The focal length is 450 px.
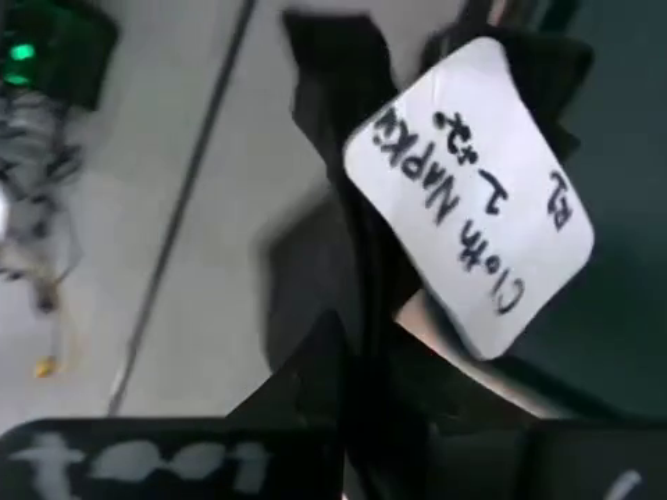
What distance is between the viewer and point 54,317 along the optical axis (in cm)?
200.5

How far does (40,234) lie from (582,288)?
244.5 cm

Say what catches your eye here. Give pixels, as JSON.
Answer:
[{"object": "white label", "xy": [474, 188]}]

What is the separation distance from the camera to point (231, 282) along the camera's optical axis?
1545mm

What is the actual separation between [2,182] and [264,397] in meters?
2.638

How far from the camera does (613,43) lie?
0.303 meters

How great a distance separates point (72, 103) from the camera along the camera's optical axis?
2.010 metres

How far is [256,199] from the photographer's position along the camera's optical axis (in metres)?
1.523

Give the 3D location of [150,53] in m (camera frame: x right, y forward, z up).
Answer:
(-0.798, 1.928, 0.857)

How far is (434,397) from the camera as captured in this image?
6.6 cm

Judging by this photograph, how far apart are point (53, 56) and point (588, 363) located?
2.299 m

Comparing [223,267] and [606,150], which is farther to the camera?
[223,267]

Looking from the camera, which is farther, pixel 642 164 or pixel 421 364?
pixel 642 164

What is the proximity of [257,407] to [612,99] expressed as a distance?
0.331 meters

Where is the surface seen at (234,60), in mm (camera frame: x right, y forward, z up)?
(-367, 1640, 697)

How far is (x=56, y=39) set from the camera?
6.130ft

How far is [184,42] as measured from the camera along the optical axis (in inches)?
71.28

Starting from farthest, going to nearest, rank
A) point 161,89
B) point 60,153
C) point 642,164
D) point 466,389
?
point 60,153 > point 161,89 > point 642,164 > point 466,389
